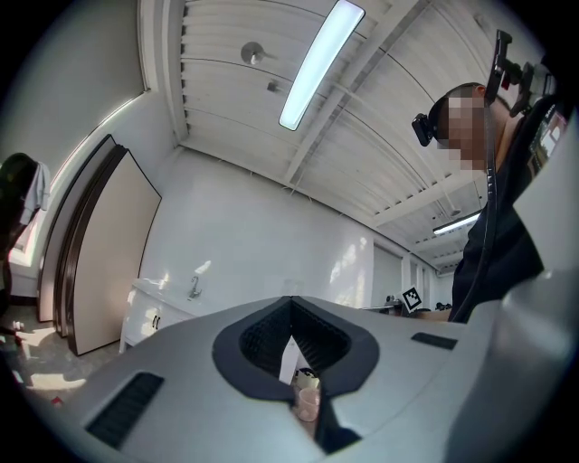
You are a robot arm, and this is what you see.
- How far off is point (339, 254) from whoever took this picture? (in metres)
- Around 2.272 metres.
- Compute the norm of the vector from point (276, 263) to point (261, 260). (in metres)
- I'd say 0.202 metres.
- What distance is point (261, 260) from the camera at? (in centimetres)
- That's 178.2 centimetres.
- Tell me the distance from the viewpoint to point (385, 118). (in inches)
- About 41.0 inches from the camera.
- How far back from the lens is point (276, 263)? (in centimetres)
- Around 183.8 centimetres.
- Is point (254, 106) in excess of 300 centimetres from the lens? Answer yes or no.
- no
